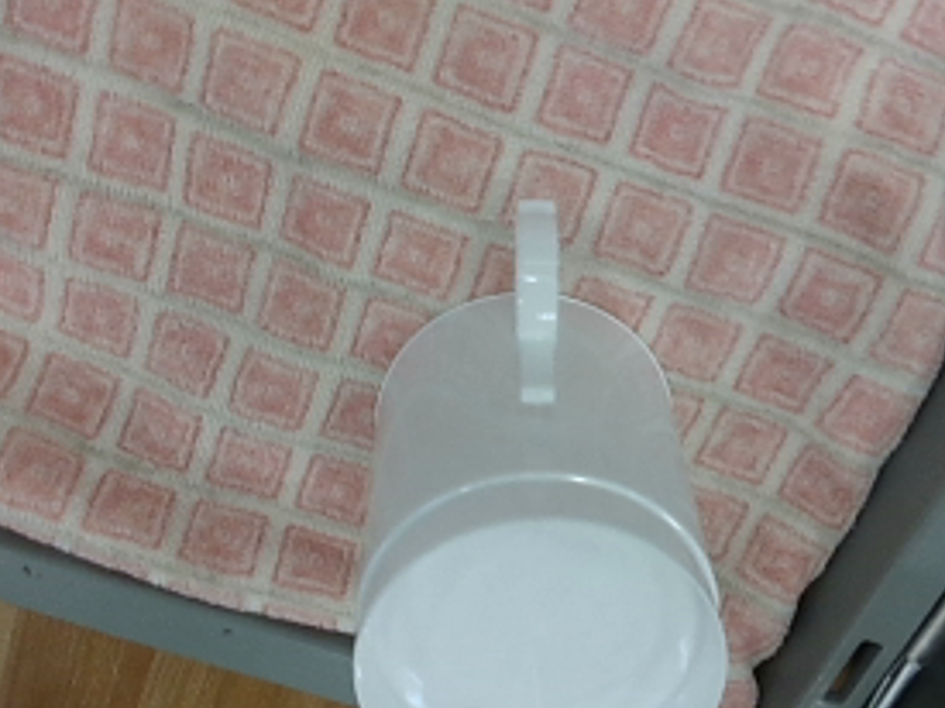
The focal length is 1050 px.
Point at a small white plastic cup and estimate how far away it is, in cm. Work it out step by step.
Pixel: (541, 640)
Edge pixels: (372, 493), (688, 493)
Size in the image = 688 - 372 = 316 px
Real size: about 6.0 cm
Depth = focal length * real size / size in the image = 1050 * 6.0 / 316 = 19.9 cm
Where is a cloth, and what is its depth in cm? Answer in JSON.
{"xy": [245, 166], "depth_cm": 22.8}
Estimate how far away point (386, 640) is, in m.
0.184
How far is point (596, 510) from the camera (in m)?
0.175
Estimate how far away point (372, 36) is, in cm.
21.9
